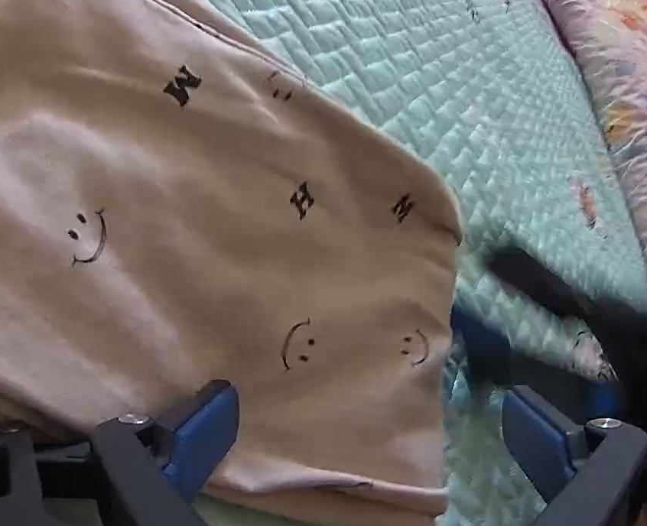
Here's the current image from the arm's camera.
Tell me the distance from the viewpoint to the green quilt at <440, 39>.
Answer:
439 millimetres.
Depth of the spot at <606, 30> from the viewer?
Answer:
1169 millimetres.
Compare the spot at <502, 504> with the beige garment at <119, 161>: which one is closer to the camera?
Answer:
The beige garment at <119, 161>.
is the camera less than 400 millimetres away from the spot at <333, 508>
Answer:
Yes.
how far away is the spot at <362, 18> from the camera in this shot
Answer:
327 millimetres.
Find the depth of the spot at <418, 290>.
Answer:
214 millimetres.
Camera-to-spot at <464, 17> range?
Answer:
531 millimetres.
